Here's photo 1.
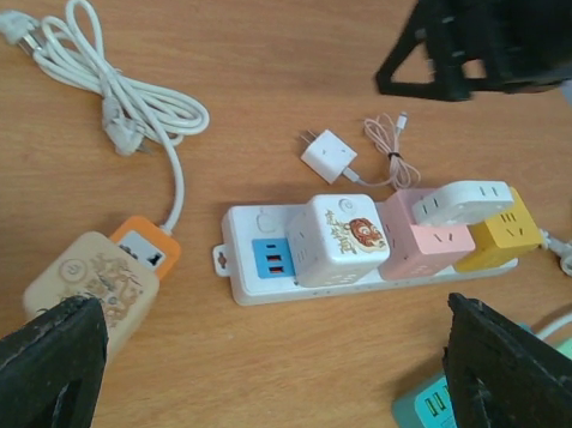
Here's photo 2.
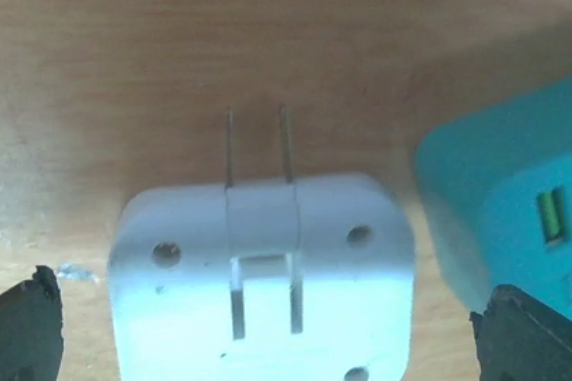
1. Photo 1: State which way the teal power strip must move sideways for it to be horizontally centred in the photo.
Left
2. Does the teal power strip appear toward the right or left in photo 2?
Right
